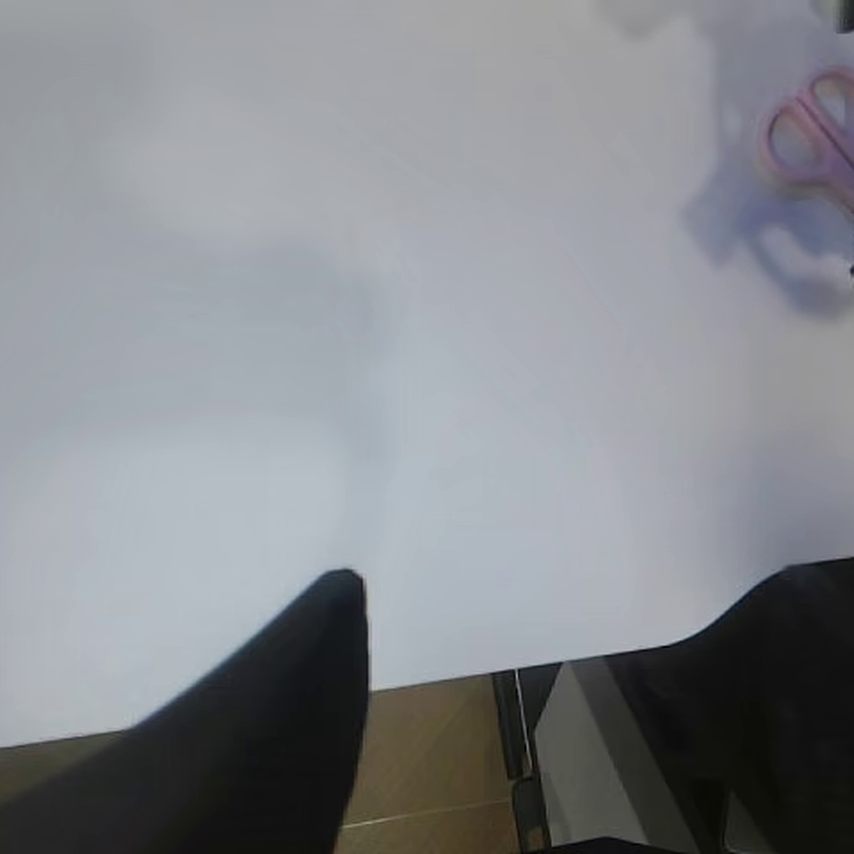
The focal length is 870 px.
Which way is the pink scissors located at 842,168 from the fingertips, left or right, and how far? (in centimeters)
Around 11.5 cm to the right.
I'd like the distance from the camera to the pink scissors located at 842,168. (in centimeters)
Estimated at 36.1 cm.
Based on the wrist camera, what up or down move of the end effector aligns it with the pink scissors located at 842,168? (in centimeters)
Should be 3.2 cm up.
